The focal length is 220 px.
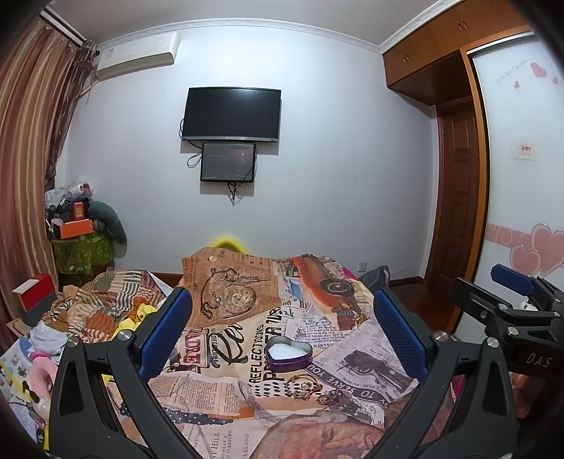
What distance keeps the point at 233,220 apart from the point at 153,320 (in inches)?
62.28

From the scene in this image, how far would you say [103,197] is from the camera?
4.460 ft

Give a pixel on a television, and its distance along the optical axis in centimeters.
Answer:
(230, 114), 140.9 centimeters

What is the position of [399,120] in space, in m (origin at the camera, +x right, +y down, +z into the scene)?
(1.142, -1.049, 1.713)

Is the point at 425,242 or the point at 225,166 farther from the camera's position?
the point at 425,242

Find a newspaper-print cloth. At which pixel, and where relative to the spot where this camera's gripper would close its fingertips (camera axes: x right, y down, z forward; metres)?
(351, 353), offset (0.156, 0.249, 0.280)

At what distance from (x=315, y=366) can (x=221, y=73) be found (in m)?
1.919

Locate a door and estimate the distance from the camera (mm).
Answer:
(454, 198), 1610 mm

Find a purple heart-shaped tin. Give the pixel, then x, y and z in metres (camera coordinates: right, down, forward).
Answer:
[288,353], at (0.013, 0.262, 0.397)

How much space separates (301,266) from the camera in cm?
104.2

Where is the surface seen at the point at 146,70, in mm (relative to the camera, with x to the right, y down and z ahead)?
(-1188, -1368, 1234)

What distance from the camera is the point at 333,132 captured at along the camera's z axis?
64.29 inches

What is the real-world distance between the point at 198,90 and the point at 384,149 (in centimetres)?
165.5

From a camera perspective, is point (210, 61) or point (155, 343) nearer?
point (155, 343)

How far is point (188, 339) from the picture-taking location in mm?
425

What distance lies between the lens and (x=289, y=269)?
1041mm

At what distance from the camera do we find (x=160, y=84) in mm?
1300

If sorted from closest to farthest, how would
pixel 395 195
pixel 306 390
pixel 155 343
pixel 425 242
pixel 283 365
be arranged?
pixel 155 343, pixel 306 390, pixel 283 365, pixel 395 195, pixel 425 242

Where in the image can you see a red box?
(36, 292)

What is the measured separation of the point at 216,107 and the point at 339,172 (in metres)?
1.099

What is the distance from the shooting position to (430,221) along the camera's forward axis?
1.949 metres

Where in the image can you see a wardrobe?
[522, 176]

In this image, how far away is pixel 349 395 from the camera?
27.4cm
